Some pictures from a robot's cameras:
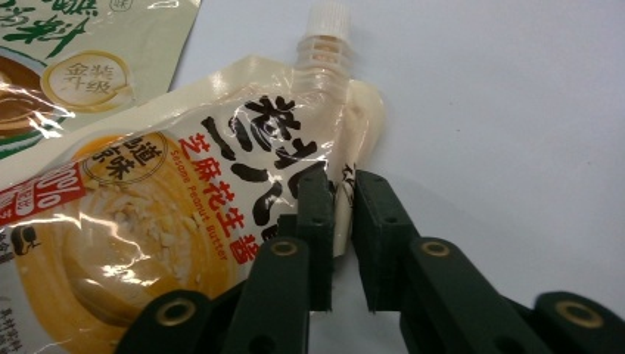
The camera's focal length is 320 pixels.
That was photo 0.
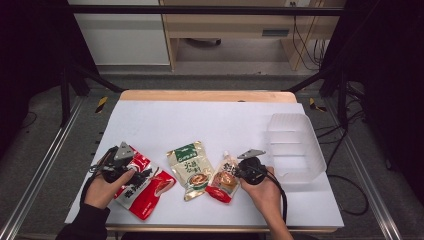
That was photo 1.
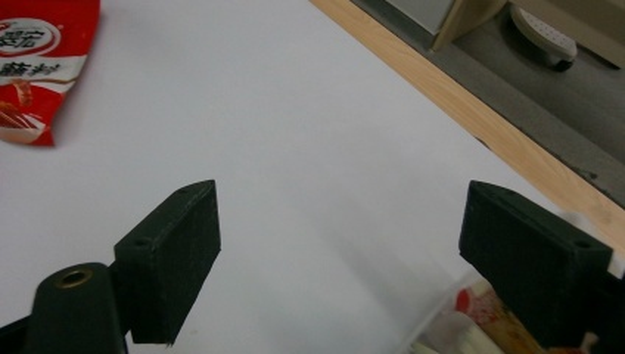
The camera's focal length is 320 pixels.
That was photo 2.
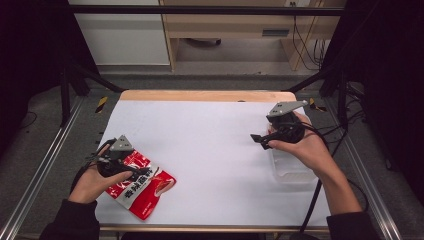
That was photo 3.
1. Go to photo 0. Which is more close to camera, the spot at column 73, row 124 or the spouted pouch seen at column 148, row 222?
spouted pouch seen at column 148, row 222
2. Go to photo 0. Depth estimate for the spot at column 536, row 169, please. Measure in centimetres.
12.2
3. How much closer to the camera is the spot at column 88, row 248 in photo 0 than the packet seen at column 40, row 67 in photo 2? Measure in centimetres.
24.6
